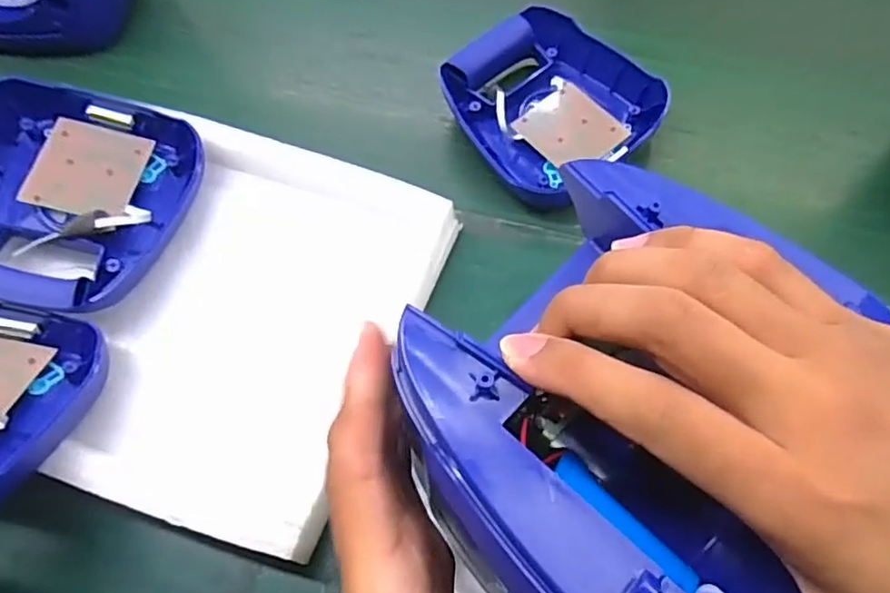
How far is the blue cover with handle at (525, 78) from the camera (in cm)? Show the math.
Edge pixels: (515, 196), (663, 80)
True span: about 17.1 cm
Span in pixels = sqrt((663 - 515)^2 + (196 - 80)^2) = 188 px
Focal length: about 610 px
Distance from the camera = focal length * true span / span in pixels = 610 * 17.1 / 188 = 55.5 cm
